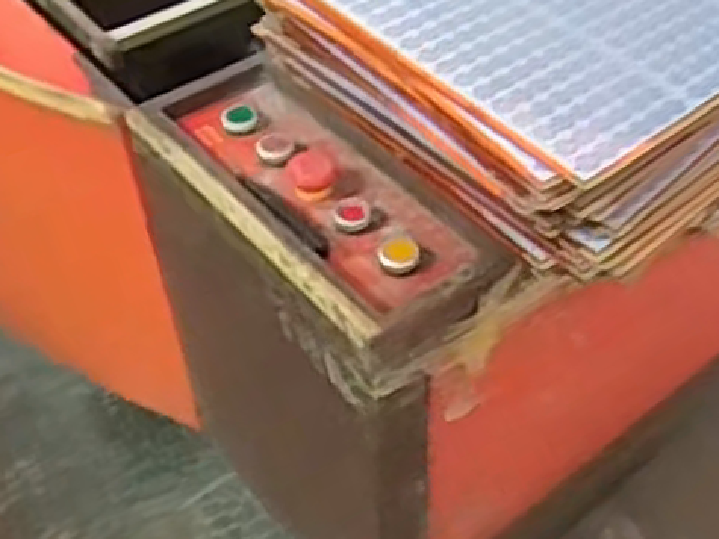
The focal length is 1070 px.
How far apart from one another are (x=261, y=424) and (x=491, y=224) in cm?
42.3

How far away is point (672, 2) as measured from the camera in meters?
0.823

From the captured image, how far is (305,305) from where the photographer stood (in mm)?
779

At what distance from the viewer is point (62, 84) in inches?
36.09

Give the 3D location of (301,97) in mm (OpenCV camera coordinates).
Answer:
(-46, -143, 889)

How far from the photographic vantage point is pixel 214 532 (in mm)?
1617

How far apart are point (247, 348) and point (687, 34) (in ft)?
1.643

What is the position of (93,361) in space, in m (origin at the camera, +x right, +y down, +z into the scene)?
(-0.308, 0.105, 1.298)

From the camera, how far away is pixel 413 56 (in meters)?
0.790

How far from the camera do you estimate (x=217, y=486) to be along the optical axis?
167.5 cm

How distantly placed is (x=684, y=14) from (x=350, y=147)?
11.38 inches

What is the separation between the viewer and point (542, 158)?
27.64 inches

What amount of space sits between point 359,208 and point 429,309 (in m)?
0.118

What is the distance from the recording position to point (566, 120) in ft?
2.392

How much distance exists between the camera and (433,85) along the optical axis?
0.757m

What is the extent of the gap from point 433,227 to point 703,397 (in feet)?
3.029

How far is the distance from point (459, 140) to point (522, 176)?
0.059 metres

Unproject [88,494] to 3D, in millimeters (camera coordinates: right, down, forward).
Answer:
(-400, 334, 1670)
